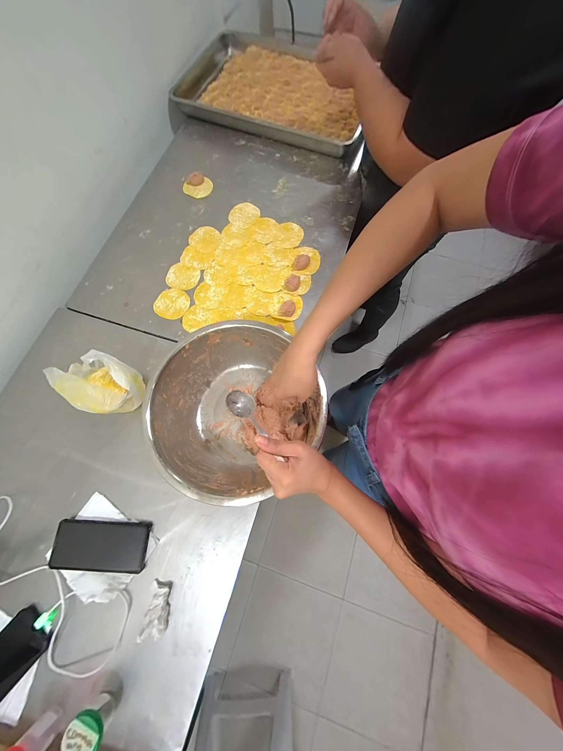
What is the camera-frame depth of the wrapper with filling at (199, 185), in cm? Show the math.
Edge pixels: (186, 178), (209, 195)
Physical span parallel to the image plane ~ 8.1 cm
Span in pixels = sqrt((209 - 186)**2 + (195 - 178)**2) = 29 px
Focal length ~ 240 px
Distance from the camera = focal length * physical span / span in pixels = 240 * 8.1 / 29 = 67.0 cm
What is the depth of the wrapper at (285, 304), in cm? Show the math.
Edge pixels: (267, 306), (302, 306)
Physical span parallel to the image plane ~ 8.1 cm
Span in pixels = 302 - 267 = 35 px
Distance from the camera = focal length * physical span / span in pixels = 240 * 8.1 / 35 = 55.5 cm
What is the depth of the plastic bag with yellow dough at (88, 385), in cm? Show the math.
Edge pixels: (43, 370), (142, 403)
Physical span parallel to the image plane ~ 19.6 cm
Span in pixels = sqrt((142 - 43)**2 + (403 - 370)**2) = 104 px
Distance from the camera = focal length * physical span / span in pixels = 240 * 19.6 / 104 = 45.2 cm
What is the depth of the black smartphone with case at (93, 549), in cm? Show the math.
Edge pixels: (53, 543), (147, 549)
Physical span parallel to the image plane ~ 17.1 cm
Span in pixels = sqrt((147 - 53)**2 + (549 - 543)**2) = 94 px
Distance from the camera = focal length * physical span / span in pixels = 240 * 17.1 / 94 = 43.7 cm
